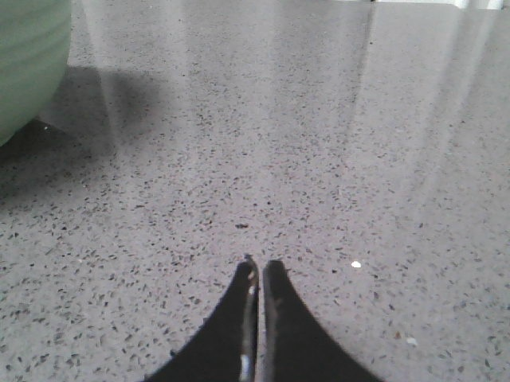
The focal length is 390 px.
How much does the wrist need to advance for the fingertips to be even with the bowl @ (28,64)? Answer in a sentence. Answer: Depth-wise, along the approach, the bowl @ (28,64) lies in front of the fingers by 10.3cm.
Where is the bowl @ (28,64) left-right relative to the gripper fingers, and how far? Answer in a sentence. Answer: Taken left-right from the claw, the bowl @ (28,64) is located 11.1cm to the left.
